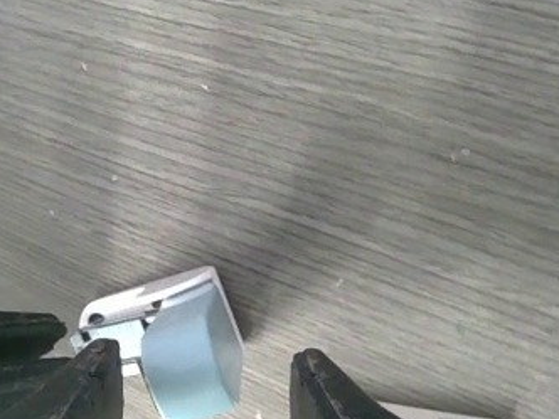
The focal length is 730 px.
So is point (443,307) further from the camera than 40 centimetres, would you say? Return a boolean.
false
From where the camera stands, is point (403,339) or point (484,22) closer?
Point (484,22) is the nearer one.
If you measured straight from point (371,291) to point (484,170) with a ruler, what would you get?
My estimate is 4.4 centimetres.
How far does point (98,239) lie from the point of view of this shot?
It's about 23.9 centimetres away.
